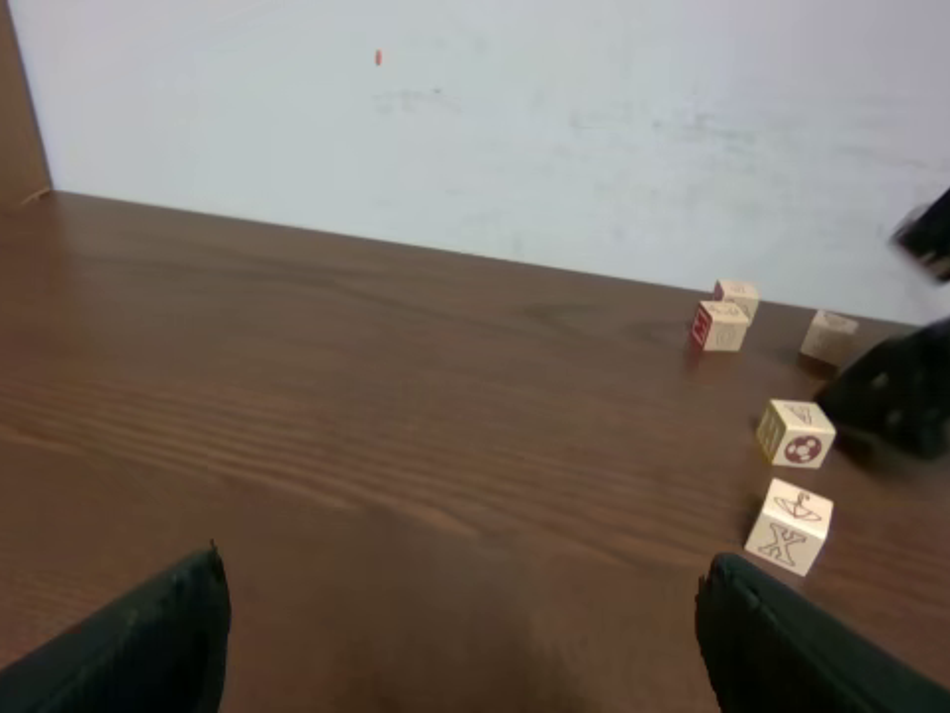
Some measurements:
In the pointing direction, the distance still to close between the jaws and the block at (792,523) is 17 cm.
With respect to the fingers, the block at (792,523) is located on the right.
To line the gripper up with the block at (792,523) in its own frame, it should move 16 cm right and 13 cm down.
